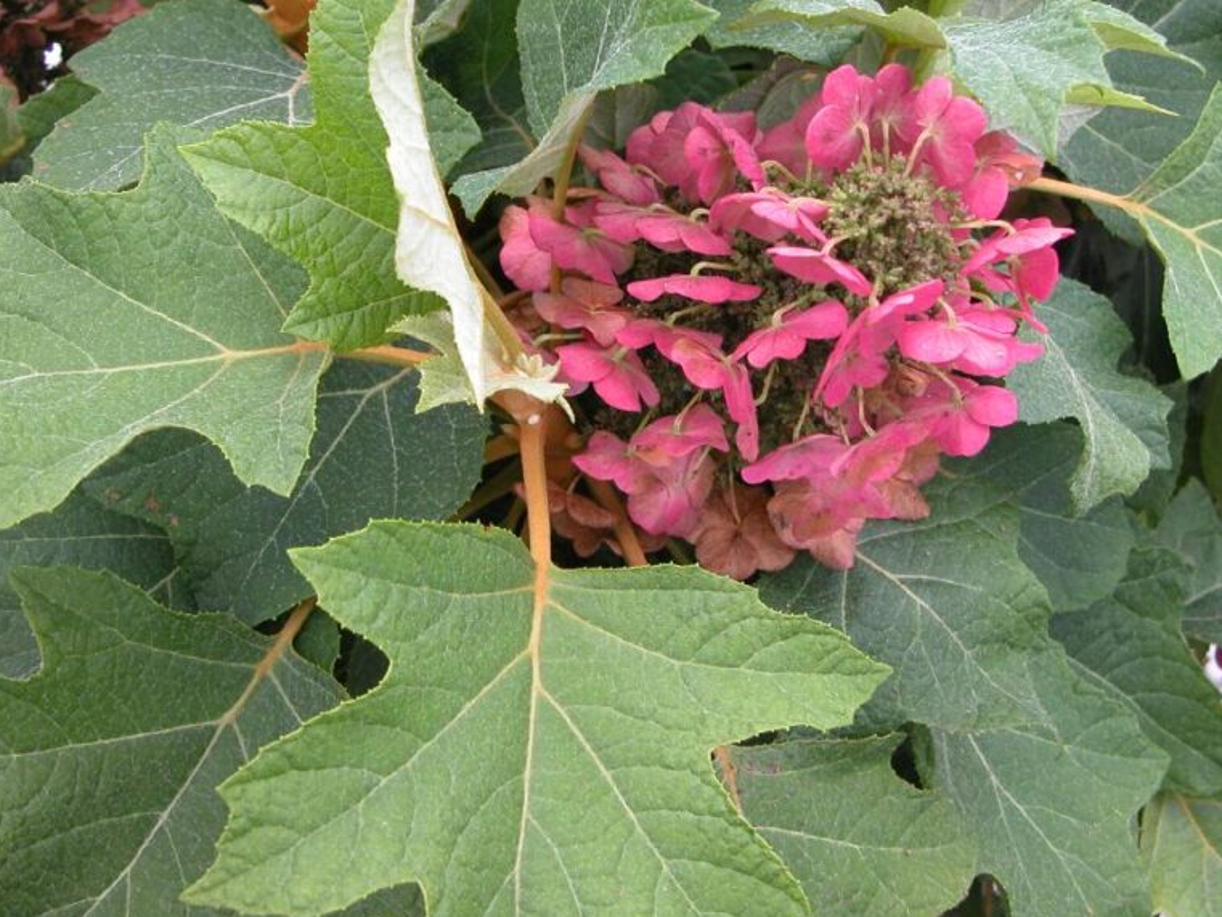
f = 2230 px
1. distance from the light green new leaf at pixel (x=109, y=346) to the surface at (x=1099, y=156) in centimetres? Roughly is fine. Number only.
30
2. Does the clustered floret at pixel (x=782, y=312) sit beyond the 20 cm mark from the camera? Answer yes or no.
Yes.
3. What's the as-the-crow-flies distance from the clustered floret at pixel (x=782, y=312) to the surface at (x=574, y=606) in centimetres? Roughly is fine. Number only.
8
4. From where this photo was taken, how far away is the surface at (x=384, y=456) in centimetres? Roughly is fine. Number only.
55
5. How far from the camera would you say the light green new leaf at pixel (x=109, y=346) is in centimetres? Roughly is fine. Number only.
50
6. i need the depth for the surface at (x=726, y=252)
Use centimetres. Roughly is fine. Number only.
50
